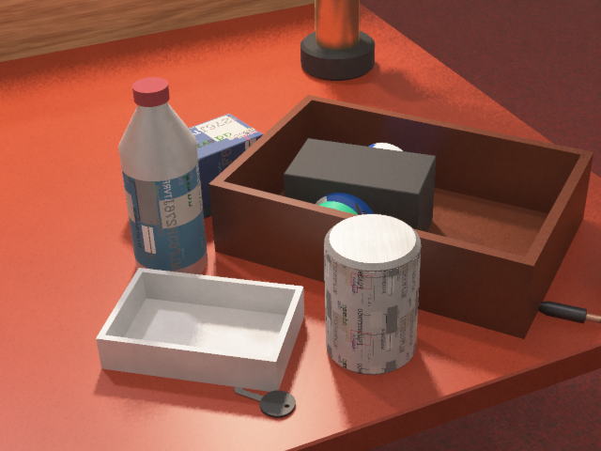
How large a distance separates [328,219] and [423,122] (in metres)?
0.191

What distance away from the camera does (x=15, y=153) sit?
1102 millimetres

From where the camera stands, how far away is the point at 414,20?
3369mm

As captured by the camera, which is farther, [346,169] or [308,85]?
[308,85]

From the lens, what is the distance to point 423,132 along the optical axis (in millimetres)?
982

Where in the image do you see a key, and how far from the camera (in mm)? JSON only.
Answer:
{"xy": [271, 402], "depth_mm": 755}

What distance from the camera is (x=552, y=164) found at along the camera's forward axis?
3.065 feet

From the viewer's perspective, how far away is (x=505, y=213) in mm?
966

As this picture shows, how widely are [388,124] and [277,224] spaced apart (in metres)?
0.193

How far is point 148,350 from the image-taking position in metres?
0.774

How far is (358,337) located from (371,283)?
0.055 m

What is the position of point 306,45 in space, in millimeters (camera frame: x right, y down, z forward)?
(8, -228, 1244)

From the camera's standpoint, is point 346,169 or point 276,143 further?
point 276,143

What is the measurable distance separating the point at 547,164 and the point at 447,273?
193 mm

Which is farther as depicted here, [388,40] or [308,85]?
[388,40]

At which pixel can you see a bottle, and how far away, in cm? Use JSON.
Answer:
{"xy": [162, 184], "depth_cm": 83.2}

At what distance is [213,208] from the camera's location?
90.2 centimetres

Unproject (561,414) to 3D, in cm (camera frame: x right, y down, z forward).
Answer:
(47.5, 34.5, 178.6)

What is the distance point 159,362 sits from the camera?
2.554 feet
